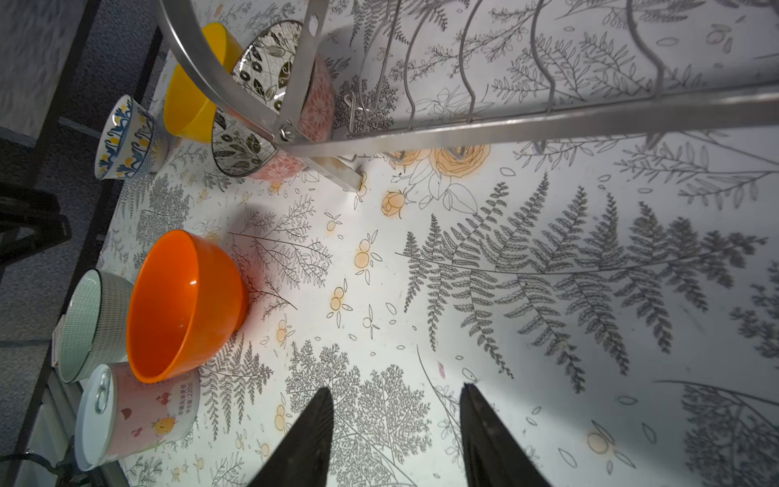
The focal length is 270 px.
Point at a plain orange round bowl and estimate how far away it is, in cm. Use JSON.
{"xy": [171, 328], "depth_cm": 24.8}
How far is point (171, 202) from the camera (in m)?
0.377
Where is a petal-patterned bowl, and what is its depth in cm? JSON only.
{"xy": [247, 154], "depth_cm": 24.0}
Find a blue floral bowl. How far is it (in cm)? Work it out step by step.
Position in the image: (134, 141)
Opposite edges: (124, 178), (144, 108)
Apparent span = sqrt((144 - 124)^2 + (178 - 108)^2) = 73 px
True span: about 9.5 cm
Distance = focal length * true span / apparent span = 270 * 9.5 / 73 = 35.1 cm
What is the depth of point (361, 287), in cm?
19.4
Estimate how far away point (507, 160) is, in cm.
16.0
